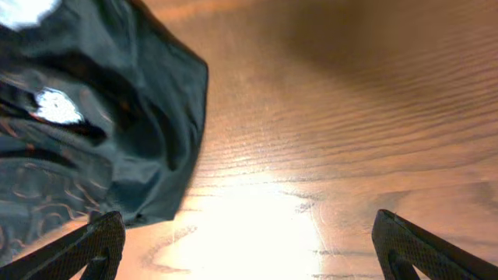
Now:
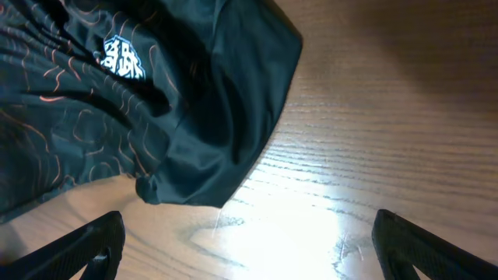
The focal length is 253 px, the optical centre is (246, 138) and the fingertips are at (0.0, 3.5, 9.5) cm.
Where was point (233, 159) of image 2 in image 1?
[169, 166]
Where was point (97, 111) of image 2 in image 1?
[38, 162]
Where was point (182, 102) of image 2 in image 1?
[117, 129]
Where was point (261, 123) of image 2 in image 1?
[188, 133]
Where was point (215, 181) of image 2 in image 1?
[159, 189]
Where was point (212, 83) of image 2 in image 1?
[141, 111]
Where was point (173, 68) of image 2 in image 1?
[104, 104]
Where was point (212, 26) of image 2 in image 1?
[132, 67]
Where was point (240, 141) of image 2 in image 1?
[173, 150]
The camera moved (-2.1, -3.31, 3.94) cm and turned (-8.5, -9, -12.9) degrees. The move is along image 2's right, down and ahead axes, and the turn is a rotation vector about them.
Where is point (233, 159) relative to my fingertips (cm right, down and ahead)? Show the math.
Match in image 1: (169, 166)
Lens distortion: small
With the camera's turn undone = (169, 166) rotated by (8.5, 9, 12.9) degrees = (211, 115)
Parallax in y = 115 - 159 = -44 px
Pixels from centre = 115 - 138 = -23 px
Depth = (focal length × move down - pixels from centre × move ahead) / parallax = (253 × (-3.31) - (-23) × 3.94) / (-44) = (-837.43 - (-90.62)) / (-44) = -746.81 / (-44) = 17.0 cm
Right of the camera = (x - centre x) × depth / focal length = (233 - 246) × 17.0 / 253 = -0.9 cm
Down from the camera = (y - centre y) × depth / focal length = (159 - 138) × 17.0 / 253 = 1.4 cm
Offset = (right, down, depth) - fingertips = (-0.9, 1.4, 17.0) - (0.0, 3.5, 9.5) = (-0.9, -2.1, 7.5) cm
If I closed now, would that point be between the fingertips? no
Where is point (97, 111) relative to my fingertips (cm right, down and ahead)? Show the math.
Match in image 1: (38, 162)
Lens distortion: small
With the camera's turn undone = (38, 162) rotated by (8.5, 9, 12.9) degrees = (100, 86)
Parallax in y = 86 - 111 = -25 px
Pixels from centre = 86 - 138 = -52 px
Depth = (focal length × move down - pixels from centre × move ahead) / parallax = (253 × (-3.31) - (-52) × 3.94) / (-25) = (-837.43 - (-204.88)) / (-25) = -632.55 / (-25) = 25.3 cm
Right of the camera = (x - centre x) × depth / focal length = (97 - 246) × 25.3 / 253 = -14.9 cm
Down from the camera = (y - centre y) × depth / focal length = (111 - 138) × 25.3 / 253 = -2.7 cm
Offset = (right, down, depth) - fingertips = (-14.9, -2.7, 25.3) - (0.0, 3.5, 9.5) = (-14.9, -6.2, 15.8) cm
If I closed now, would that point be between the fingertips? no
